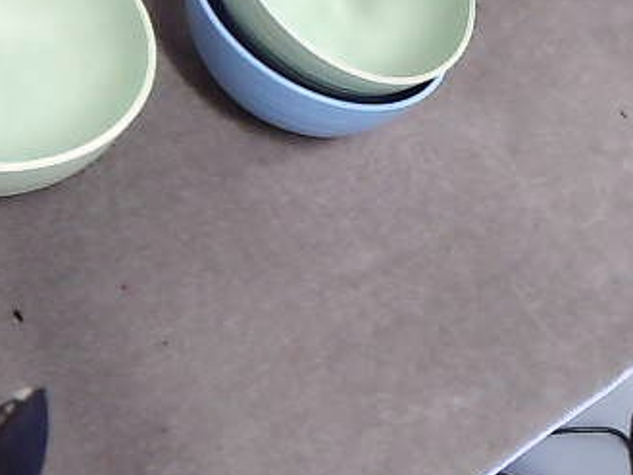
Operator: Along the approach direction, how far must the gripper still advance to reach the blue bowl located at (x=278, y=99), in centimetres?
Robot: 26.8cm more.
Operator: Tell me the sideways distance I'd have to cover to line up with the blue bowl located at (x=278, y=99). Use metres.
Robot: Close to 0.030m to the left.
